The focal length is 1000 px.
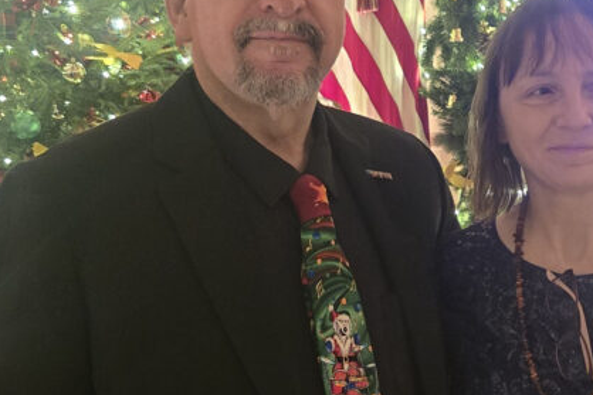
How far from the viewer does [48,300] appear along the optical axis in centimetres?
150

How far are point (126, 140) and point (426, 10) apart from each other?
442 centimetres

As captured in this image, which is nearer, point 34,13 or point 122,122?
point 122,122

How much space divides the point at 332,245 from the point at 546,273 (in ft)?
1.42

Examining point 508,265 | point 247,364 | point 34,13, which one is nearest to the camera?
point 247,364

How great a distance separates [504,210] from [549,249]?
0.65 ft

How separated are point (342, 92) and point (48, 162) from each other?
13.8 ft

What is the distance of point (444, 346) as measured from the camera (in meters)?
1.85

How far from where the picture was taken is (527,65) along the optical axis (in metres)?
1.79

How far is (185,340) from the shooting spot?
1.52 meters

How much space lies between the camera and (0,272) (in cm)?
154

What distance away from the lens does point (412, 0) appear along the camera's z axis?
545 cm

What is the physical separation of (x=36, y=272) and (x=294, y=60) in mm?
507

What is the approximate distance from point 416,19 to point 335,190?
12.9 feet

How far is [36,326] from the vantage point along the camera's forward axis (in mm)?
1493

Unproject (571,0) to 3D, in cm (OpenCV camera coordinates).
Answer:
(50, -36, 177)

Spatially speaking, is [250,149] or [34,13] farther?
[34,13]

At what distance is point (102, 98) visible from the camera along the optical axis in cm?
373

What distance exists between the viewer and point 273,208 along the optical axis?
1.64 m

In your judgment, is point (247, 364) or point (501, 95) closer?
point (247, 364)

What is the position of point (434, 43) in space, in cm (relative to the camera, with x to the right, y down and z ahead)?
(76, -85, 543)

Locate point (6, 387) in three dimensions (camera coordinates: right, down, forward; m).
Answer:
(-0.41, 0.27, 1.49)

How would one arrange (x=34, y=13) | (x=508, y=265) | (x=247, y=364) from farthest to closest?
(x=34, y=13), (x=508, y=265), (x=247, y=364)
